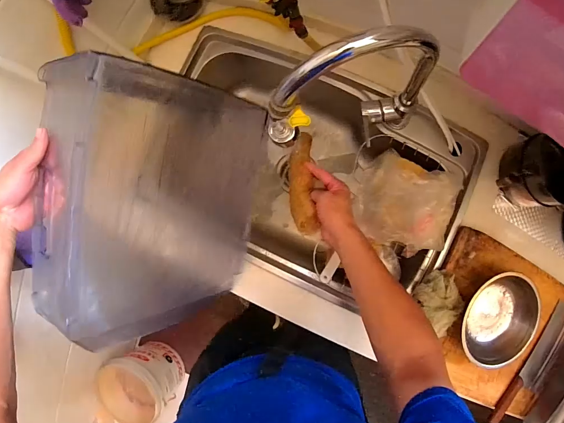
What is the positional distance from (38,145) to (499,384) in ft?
3.02

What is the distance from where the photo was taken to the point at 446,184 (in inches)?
23.49

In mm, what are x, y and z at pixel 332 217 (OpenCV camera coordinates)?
(80, 8, 539)

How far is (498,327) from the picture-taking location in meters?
0.59

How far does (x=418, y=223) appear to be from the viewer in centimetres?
55.9

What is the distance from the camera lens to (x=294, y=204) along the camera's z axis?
0.59 metres

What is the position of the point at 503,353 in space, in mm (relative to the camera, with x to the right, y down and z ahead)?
(462, 279, 558)

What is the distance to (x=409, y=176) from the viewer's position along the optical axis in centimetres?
59.0

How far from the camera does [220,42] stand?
686 millimetres

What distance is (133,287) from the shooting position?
52.8 cm

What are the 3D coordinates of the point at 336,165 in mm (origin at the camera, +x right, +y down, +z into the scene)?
(149, -127, 940)

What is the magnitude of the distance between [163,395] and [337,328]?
0.91m

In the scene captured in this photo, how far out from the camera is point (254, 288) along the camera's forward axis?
0.66 meters

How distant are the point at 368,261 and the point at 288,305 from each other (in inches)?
9.56

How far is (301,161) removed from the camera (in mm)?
628
